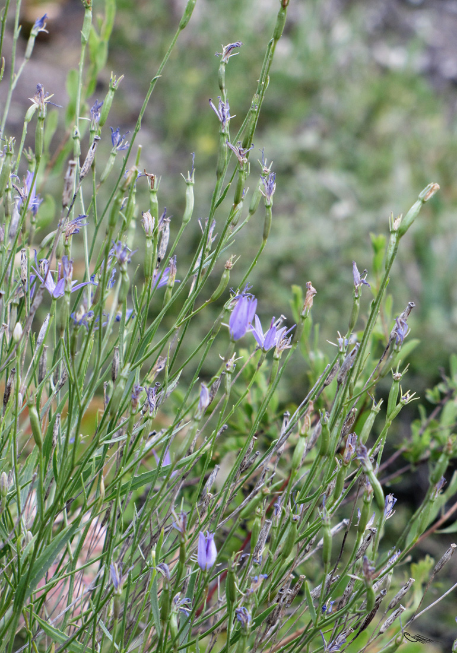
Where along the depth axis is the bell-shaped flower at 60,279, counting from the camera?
30.1 centimeters.

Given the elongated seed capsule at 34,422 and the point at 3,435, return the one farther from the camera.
The point at 3,435.

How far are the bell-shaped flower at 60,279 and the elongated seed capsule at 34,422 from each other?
6.1 centimeters.

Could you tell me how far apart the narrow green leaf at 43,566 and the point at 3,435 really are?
6.1 centimeters.

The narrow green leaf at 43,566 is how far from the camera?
28.3 centimeters.

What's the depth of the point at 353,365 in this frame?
29.4 centimeters.

